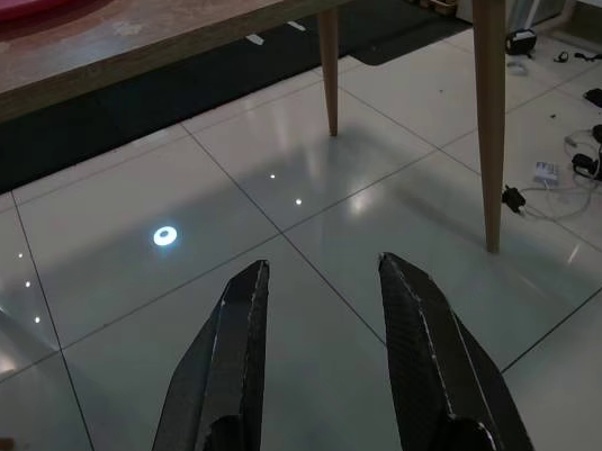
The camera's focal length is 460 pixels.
### Tell me the distance from the camera to the point at x=545, y=241. A rough figure will do.
112cm.

### Is the point at x=136, y=41 or the point at x=526, y=279 the nearer one?
The point at x=136, y=41.

### Checking: how far is the point at x=136, y=41 from the point at x=32, y=379? A rough figure will do.
85cm.

### How far from the camera would you say the point at x=225, y=335 is? A rough figure will do.
8cm.

### What's the depth of the point at x=192, y=11 in this frame? A rough figure will do.
36cm.

